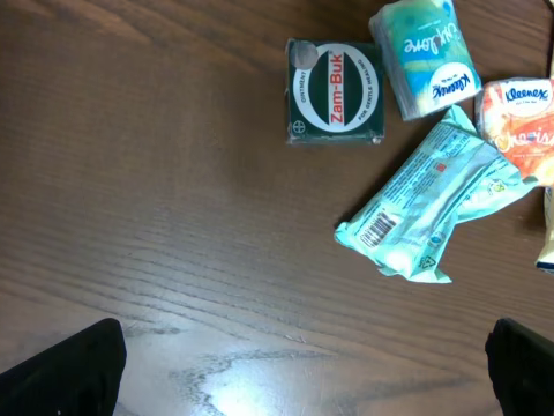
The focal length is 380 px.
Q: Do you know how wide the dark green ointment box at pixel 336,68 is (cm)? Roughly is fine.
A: 6 cm.
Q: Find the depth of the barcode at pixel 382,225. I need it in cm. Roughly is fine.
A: 24 cm.
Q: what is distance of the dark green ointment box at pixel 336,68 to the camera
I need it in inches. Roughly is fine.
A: 9 in.
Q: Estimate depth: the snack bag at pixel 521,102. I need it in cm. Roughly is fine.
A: 25 cm.
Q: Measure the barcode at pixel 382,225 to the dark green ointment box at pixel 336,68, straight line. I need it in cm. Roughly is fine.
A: 10 cm.
